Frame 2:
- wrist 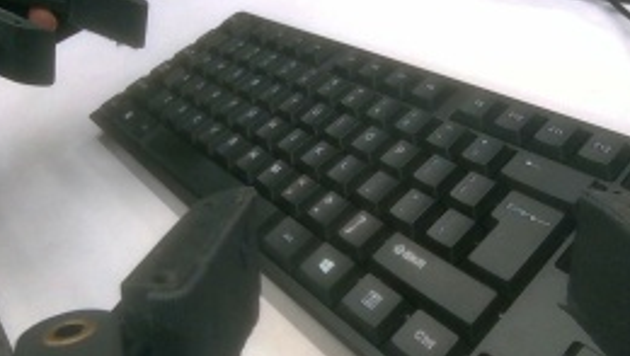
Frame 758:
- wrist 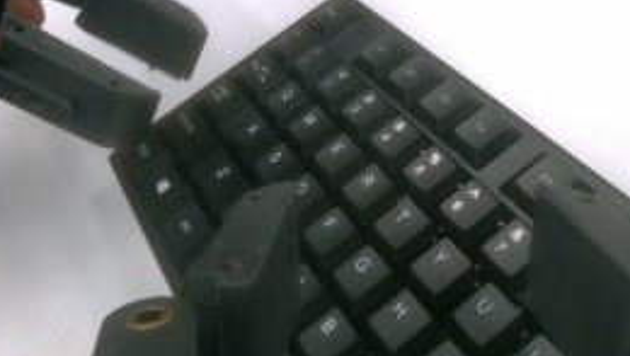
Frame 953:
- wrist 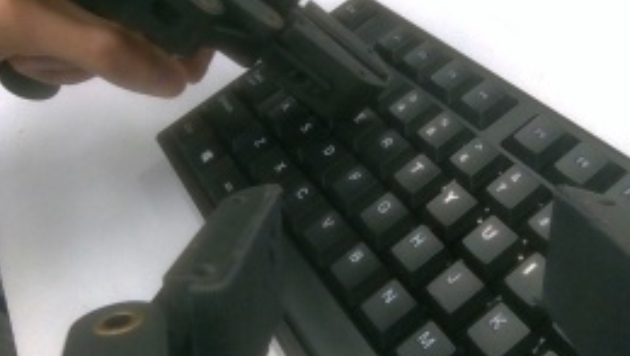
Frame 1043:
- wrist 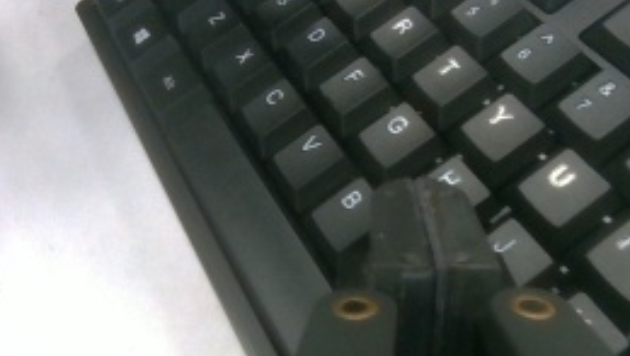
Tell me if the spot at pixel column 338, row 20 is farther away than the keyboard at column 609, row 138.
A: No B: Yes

B

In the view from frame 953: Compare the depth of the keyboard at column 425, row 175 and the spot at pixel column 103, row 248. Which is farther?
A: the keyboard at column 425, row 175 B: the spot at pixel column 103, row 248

B

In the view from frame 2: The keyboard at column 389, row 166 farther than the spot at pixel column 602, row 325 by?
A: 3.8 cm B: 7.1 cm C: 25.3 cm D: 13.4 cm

D

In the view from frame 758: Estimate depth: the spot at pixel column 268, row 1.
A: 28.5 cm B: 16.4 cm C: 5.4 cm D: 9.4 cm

A

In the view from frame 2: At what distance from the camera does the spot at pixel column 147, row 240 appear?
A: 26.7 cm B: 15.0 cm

A

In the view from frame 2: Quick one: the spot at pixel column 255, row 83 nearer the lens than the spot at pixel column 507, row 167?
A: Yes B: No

B

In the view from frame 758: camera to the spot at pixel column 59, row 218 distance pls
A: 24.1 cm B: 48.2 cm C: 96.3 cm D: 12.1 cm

A

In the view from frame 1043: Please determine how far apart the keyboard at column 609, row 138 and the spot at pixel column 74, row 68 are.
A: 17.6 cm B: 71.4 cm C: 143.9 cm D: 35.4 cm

A

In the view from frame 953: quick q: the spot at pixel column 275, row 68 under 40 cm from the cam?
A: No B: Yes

B

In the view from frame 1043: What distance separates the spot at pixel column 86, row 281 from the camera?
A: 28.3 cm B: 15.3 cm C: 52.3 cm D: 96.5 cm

B

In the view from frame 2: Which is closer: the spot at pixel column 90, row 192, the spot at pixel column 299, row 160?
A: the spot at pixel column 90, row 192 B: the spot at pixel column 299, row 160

B

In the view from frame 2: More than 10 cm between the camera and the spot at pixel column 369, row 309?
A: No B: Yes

B

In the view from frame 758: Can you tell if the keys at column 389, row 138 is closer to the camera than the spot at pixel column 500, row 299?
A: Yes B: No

B

